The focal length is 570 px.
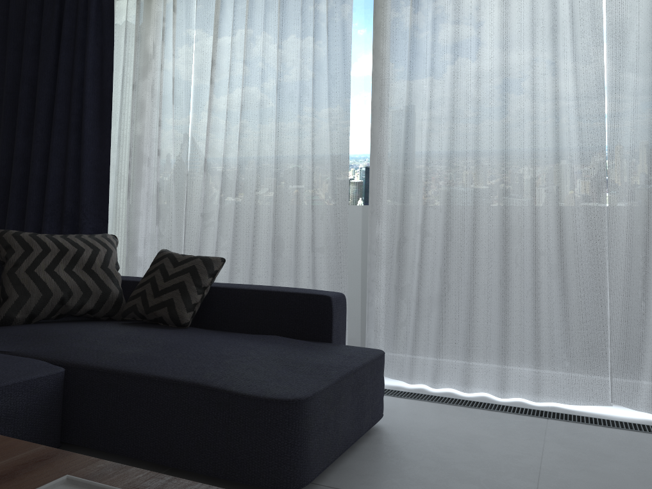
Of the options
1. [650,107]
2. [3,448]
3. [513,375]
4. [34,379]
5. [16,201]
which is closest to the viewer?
[3,448]

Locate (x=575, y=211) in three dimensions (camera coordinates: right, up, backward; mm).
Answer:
(1180, 155, -2675)

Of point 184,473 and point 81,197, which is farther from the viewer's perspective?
point 81,197

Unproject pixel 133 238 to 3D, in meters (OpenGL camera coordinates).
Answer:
(-1.28, 0.04, -3.75)

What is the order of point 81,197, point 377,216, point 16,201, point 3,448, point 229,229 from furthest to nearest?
point 16,201, point 81,197, point 229,229, point 377,216, point 3,448

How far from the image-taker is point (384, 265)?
304 centimetres

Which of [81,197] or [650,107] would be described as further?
[81,197]

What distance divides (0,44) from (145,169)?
5.54 feet

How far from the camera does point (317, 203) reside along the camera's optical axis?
3.20 metres

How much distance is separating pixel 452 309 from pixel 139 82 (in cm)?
251

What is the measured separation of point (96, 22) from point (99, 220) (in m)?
1.39

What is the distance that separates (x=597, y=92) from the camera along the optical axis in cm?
260

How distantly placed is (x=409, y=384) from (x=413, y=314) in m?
0.37

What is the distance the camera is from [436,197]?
295 cm

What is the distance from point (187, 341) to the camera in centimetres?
223

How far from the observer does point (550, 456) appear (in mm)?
2072

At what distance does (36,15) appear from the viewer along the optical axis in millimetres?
4058

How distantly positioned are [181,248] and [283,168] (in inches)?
34.3

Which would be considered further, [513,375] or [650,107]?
[513,375]

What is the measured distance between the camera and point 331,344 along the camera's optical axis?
2419 millimetres

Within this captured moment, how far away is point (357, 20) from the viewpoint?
3251 mm

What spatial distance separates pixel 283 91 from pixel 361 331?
4.79 ft

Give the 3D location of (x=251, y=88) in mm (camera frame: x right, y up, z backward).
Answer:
(-457, 955, -3407)
